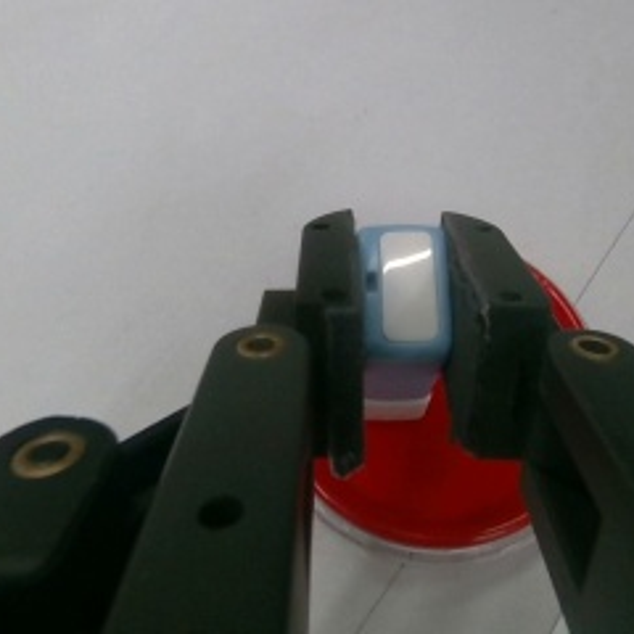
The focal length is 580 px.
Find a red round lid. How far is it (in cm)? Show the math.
Position in the image: (431, 497)
Opposite edges: (375, 423), (470, 546)
Size in pixels = √((470 - 375)² + (546 - 423)²) = 155 px
Real size ≈ 3.2 cm
Distance from the camera = focal length × real size / size in pixels = 580 × 3.2 / 155 = 12.0 cm
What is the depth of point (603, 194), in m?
0.170
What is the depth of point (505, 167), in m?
0.175
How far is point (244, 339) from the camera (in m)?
0.079
